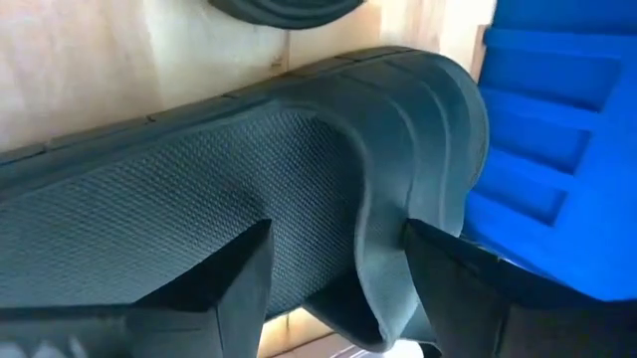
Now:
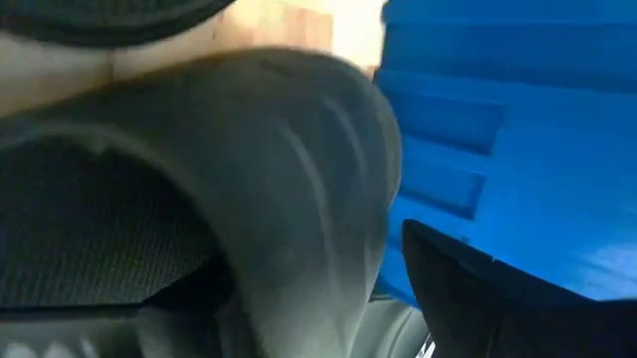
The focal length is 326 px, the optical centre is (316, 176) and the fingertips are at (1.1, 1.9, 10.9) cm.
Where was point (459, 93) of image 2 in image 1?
[574, 50]
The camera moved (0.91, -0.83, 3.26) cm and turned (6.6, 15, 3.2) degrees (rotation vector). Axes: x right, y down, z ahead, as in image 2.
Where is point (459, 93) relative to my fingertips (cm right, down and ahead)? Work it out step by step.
Same point in image 1: (574, 50)
Lens distortion: small, but there's too little parallax to triangulate reliably
Depth by eye ≈ 14.7 cm
Right of the camera = (x − centre x) × depth ÷ focal length = (459 − 316) × 14.7 ÷ 326 = 6.4 cm
Down from the camera = (y − centre y) × depth ÷ focal length = (93 − 176) × 14.7 ÷ 326 = -3.7 cm
Offset = (right, down, depth) − fingertips = (6.4, -3.7, 14.7) − (1.1, 1.9, 10.9) = (5.3, -5.6, 3.8) cm
Between the fingers? no
